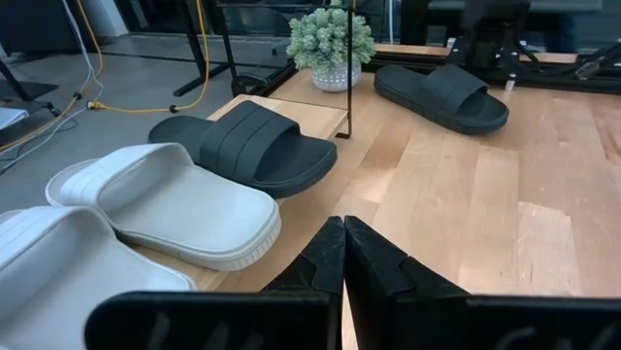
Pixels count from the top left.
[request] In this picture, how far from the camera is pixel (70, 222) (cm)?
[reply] 24.4 centimeters.
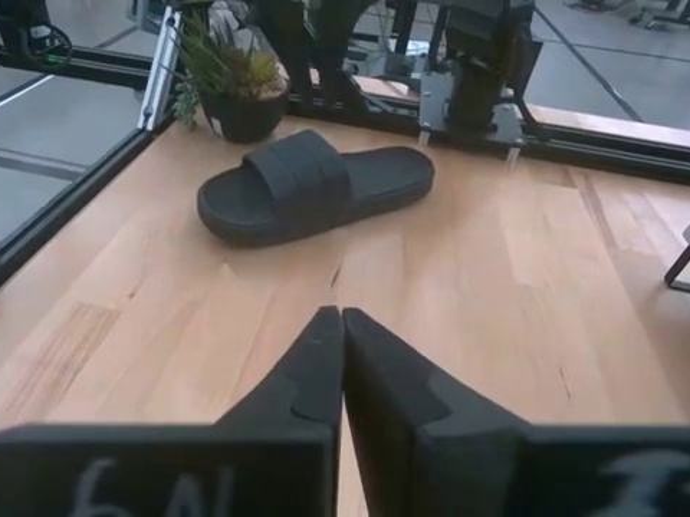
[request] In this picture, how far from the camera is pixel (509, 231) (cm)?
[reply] 45.2 centimeters.
